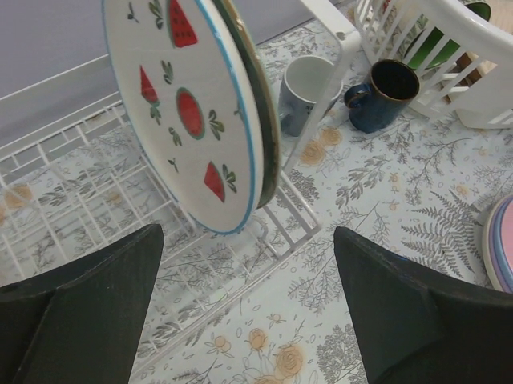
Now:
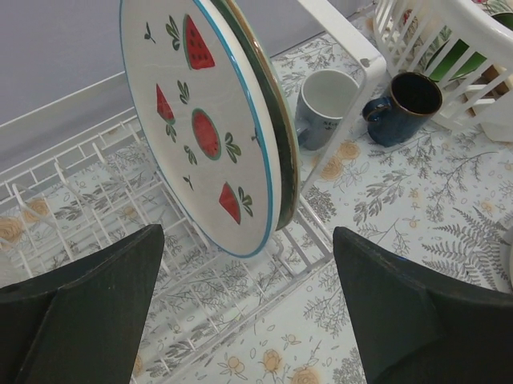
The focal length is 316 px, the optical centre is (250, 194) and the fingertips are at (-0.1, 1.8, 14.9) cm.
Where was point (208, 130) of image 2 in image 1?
[192, 109]
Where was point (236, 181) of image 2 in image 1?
[220, 158]
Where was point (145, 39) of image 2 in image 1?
[128, 19]
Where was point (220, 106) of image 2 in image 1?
[203, 83]
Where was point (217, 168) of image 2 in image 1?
[201, 147]
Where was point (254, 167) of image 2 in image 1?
[237, 143]
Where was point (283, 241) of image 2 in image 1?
[268, 224]
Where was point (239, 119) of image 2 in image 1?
[222, 94]
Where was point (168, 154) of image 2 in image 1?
[153, 137]
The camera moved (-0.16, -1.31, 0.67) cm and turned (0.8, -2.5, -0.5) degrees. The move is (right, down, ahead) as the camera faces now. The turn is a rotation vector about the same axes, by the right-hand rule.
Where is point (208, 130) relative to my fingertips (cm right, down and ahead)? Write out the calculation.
Match in image 1: (192, 109)
Lens distortion: small
Corrected for the turn = (192, 109) rotated by (-0.8, 2.5, 0.5) degrees = (207, 114)
Disparity in y = 114 - 130 = -16 px
Pixels from centre = 114 - 194 = -80 px
Depth = (focal length × move down - pixels from centre × move ahead) / disparity = (316 × (-1.31) - (-80) × 0.67) / (-16) = (-413.96 - (-53.6)) / (-16) = -360.36 / (-16) = 22.5 cm
Right of the camera = (x - centre x) × depth / focal length = (208 - 250) × 22.5 / 316 = -3.0 cm
Down from the camera = (y - centre y) × depth / focal length = (130 - 194) × 22.5 / 316 = -4.6 cm
Offset = (right, down, depth) - fingertips = (-3.0, -4.6, 22.5) - (-0.1, 1.8, 14.9) = (-2.9, -6.4, 7.6) cm
Would closing now pinch that exact spot? no
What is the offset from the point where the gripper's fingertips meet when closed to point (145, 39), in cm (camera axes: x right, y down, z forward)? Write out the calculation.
Match in image 1: (128, 19)
Lens distortion: small
Corrected for the turn = (128, 19) rotated by (-0.8, 2.5, 0.5) degrees = (146, 26)
Disparity in y = 26 - 39 = -13 px
Pixels from centre = 26 - 194 = -168 px
Depth = (focal length × move down - pixels from centre × move ahead) / disparity = (316 × (-1.31) - (-168) × 0.67) / (-13) = (-413.96 - (-112.56)) / (-13) = -301.4 / (-13) = 23.2 cm
Right of the camera ≈ -7.8 cm
Down from the camera ≈ -11.6 cm
Offset = (right, down, depth) - fingertips = (-7.8, -11.6, 23.2) - (-0.1, 1.8, 14.9) = (-7.7, -13.4, 8.3) cm
Would closing now pinch that exact spot? no
